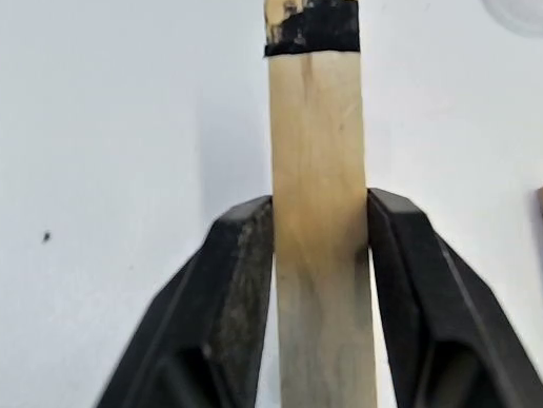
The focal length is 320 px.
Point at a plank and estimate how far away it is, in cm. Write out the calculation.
Position in the image: (327, 382)
Opposite edges: (274, 211), (365, 207)
Span in pixels = √((365 - 274)² + (211 - 207)²) = 91 px
Physical span ≈ 2.6 cm
Distance from the camera = focal length · physical span / span in pixels = 320 · 2.6 / 91 = 9.1 cm
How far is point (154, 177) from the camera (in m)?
0.144
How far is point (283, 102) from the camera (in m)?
0.091
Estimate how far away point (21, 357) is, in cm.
11.7
